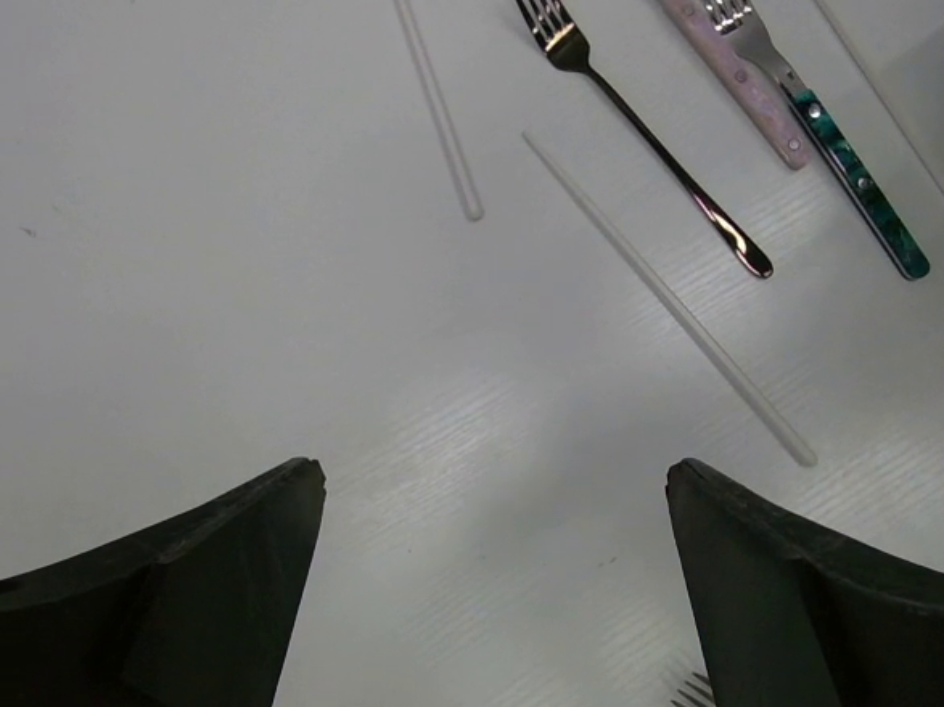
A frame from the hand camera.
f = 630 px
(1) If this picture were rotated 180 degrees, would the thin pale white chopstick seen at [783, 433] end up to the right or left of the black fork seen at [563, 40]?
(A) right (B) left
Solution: (B) left
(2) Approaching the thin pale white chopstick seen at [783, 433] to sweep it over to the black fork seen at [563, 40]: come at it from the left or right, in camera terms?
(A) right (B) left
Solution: (A) right
